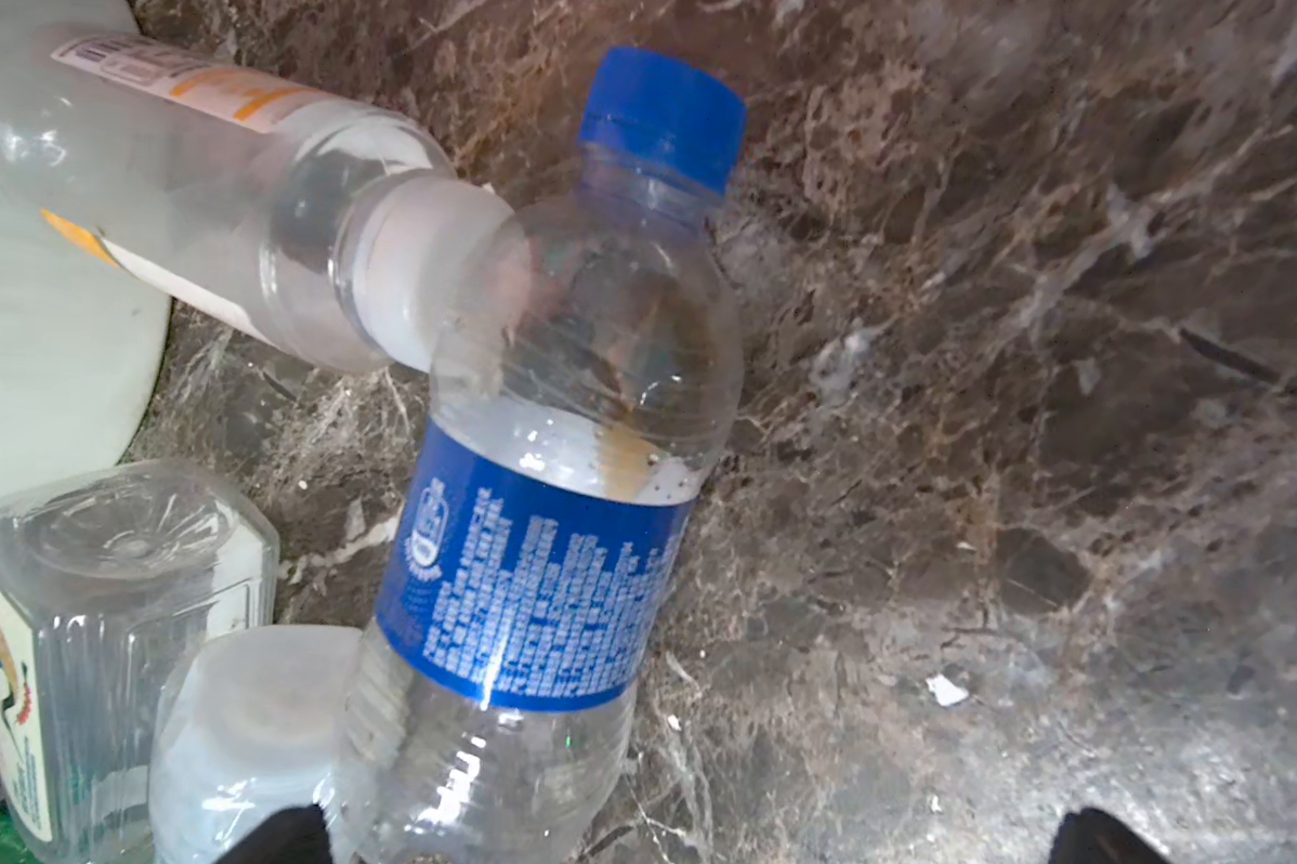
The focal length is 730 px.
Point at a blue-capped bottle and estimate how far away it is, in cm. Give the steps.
Position in the image: (589, 358)
Endpoints: (432, 852), (687, 65)
Size in pixels = √((687 − 432)² + (852 − 65)²) = 827 px
Real size ≈ 14.5 cm
Depth = focal length × real size ÷ size in pixels = 730 × 14.5 ÷ 827 = 12.8 cm
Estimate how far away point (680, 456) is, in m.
0.137
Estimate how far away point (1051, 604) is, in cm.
14.3
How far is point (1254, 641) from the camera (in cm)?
13.0
